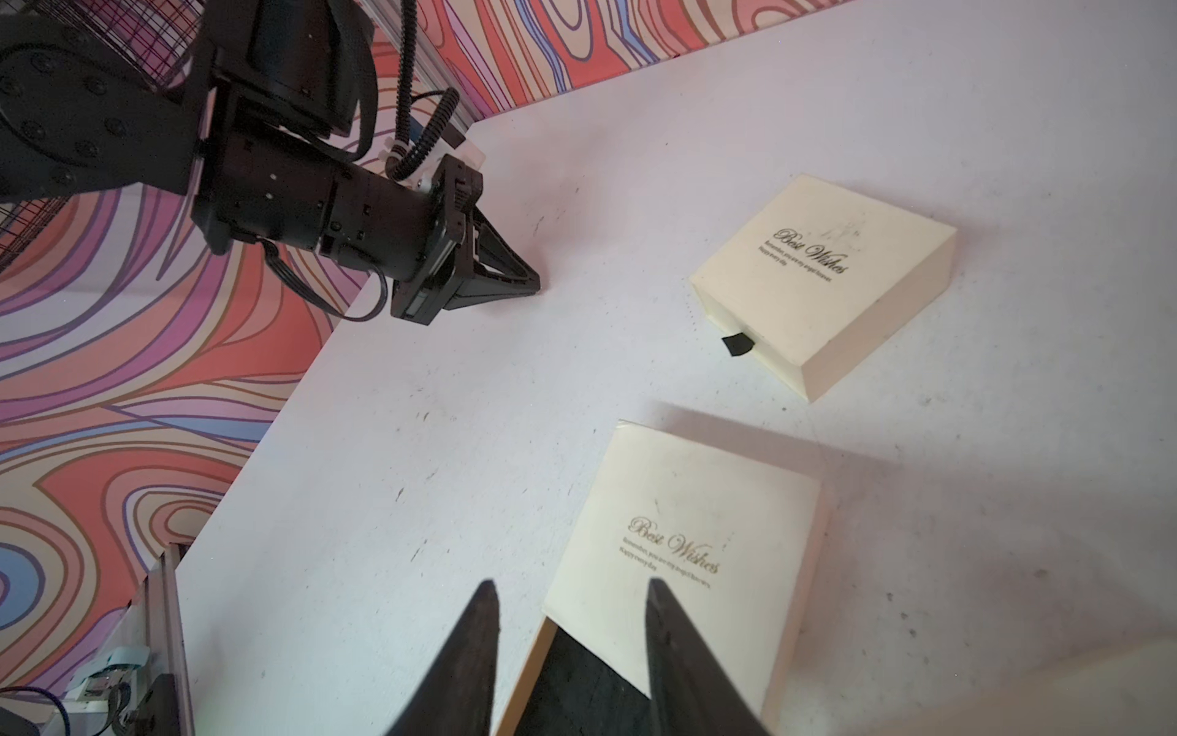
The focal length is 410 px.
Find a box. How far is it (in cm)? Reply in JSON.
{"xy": [835, 264], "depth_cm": 18.8}
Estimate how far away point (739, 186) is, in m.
0.29
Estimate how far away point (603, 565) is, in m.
0.18
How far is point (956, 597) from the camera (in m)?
0.14
